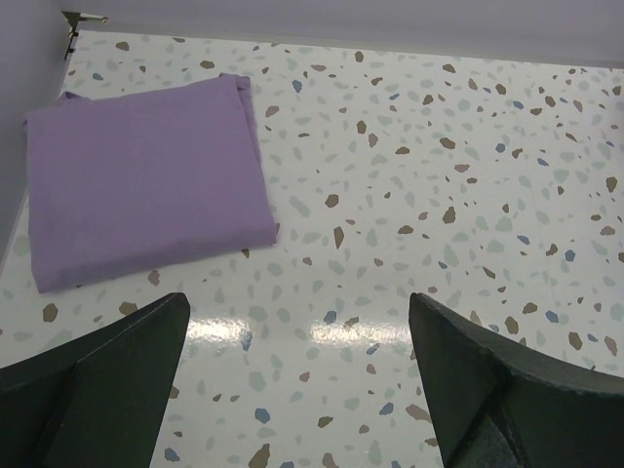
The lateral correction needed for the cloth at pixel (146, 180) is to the left.
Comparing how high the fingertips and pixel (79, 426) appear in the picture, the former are higher.
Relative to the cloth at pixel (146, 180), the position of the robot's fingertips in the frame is lower.
